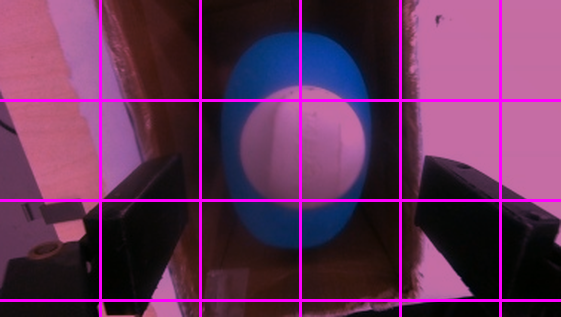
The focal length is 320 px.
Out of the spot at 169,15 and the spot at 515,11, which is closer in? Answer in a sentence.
Comparing how far the spot at 169,15 and the spot at 515,11 are from the camera, the nearer is the spot at 169,15.
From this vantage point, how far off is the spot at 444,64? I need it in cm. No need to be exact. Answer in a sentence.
The distance from the camera to the spot at 444,64 is 26 centimeters.
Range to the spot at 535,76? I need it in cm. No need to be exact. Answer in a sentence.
From the lens, the spot at 535,76 is about 26 centimeters away.
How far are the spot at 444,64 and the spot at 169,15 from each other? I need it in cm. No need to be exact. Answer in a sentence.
The vector from the spot at 444,64 to the spot at 169,15 has a length of 21 centimeters.
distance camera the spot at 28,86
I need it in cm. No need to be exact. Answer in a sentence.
The spot at 28,86 has a depth from the camera of 29 centimeters.
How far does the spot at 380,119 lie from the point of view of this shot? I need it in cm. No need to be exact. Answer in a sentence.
From the viewpoint of this photo, the spot at 380,119 is 14 centimeters away.
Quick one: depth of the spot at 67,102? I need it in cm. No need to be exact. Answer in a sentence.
The camera sees the spot at 67,102 at a depth of 29 centimeters.
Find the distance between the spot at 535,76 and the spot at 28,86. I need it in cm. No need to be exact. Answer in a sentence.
The direct distance between the spot at 535,76 and the spot at 28,86 works out to 44 centimeters.
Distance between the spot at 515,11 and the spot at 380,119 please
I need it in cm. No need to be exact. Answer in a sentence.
Measured point to point, the spot at 515,11 and the spot at 380,119 are 21 centimeters apart.
